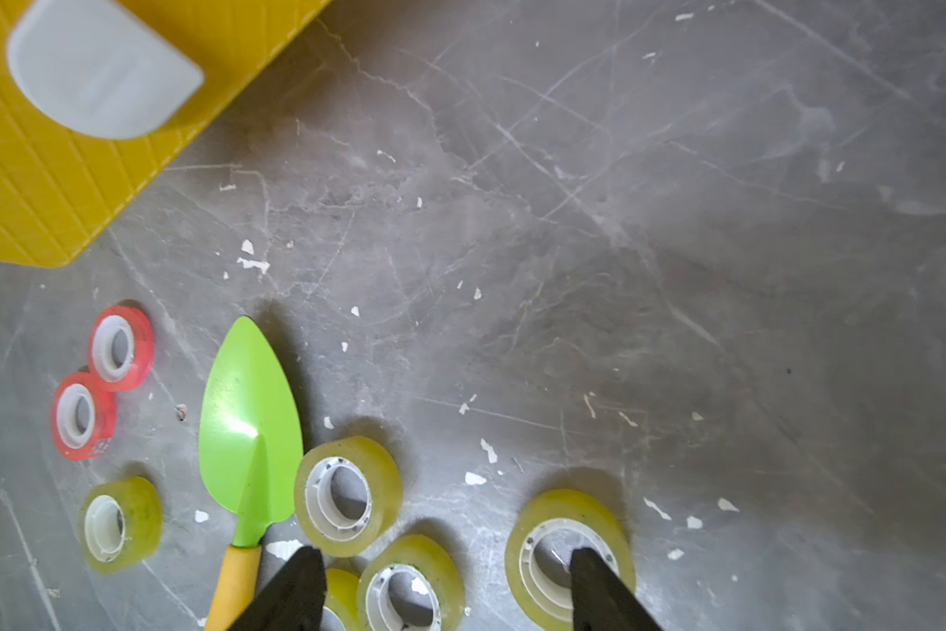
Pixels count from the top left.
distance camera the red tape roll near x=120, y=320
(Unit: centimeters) 25.4 cm
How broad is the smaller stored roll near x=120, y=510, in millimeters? 52 mm
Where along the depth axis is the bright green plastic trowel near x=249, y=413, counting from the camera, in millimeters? 218 mm
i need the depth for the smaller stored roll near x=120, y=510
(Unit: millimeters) 231 mm
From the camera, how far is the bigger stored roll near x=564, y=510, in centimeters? 15.3 cm
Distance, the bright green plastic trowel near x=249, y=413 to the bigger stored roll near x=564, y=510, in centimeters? 16.8 cm
